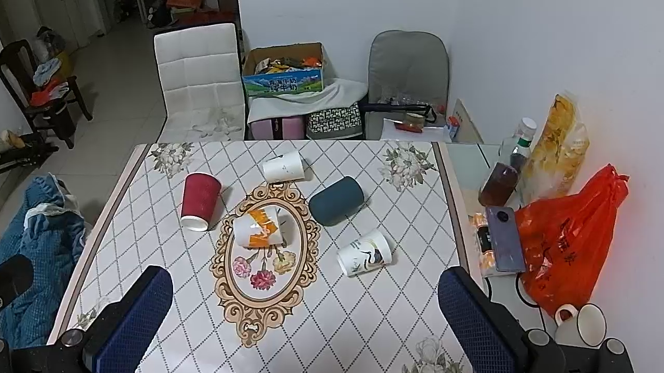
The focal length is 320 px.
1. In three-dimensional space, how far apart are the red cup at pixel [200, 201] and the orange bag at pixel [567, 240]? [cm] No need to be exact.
In the real scene, the red cup at pixel [200, 201] and the orange bag at pixel [567, 240] are separated by 75 cm, point to point.
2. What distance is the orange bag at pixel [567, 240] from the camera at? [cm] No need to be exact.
Relative to the camera, the orange bag at pixel [567, 240] sits at a depth of 44 cm.
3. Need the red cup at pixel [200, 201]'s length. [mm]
In real life, the red cup at pixel [200, 201] is about 131 mm long.
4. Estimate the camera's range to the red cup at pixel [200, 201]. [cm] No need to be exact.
The red cup at pixel [200, 201] has a depth from the camera of 66 cm.
